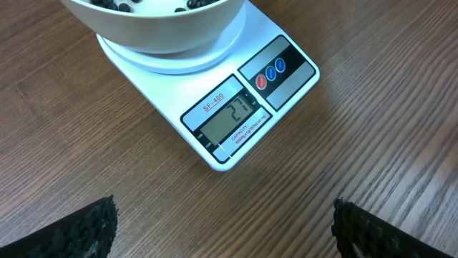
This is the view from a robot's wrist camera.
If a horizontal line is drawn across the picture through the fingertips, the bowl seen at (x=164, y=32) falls above it.
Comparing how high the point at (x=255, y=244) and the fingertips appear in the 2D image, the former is lower.
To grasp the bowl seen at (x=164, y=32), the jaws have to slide left.
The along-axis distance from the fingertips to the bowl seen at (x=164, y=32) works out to 8.9 centimeters.
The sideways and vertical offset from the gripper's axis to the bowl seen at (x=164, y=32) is 4.0 centimeters left and 6.3 centimeters up.
